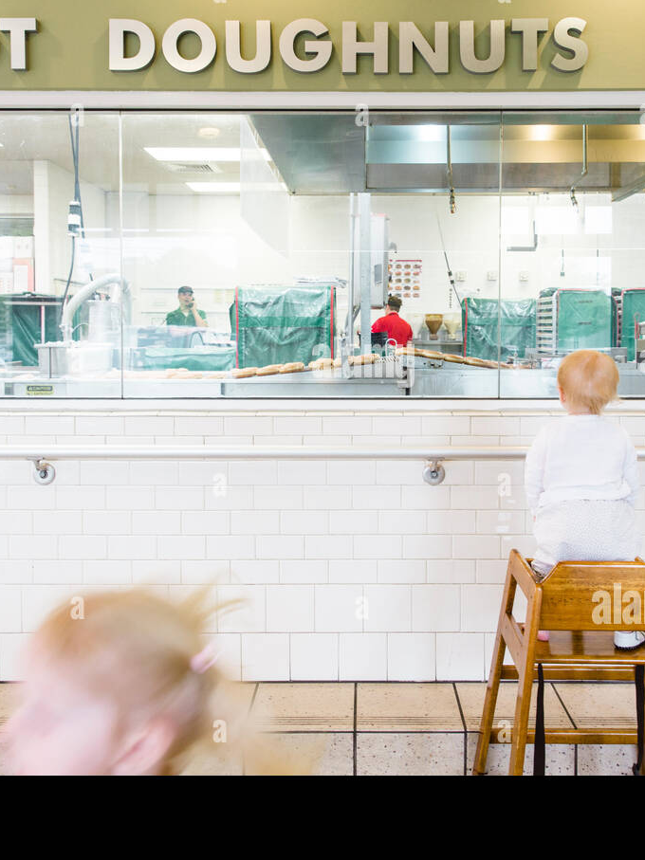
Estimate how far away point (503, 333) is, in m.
3.672
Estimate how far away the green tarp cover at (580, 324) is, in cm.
382.0
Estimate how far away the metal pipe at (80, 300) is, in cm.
352.9
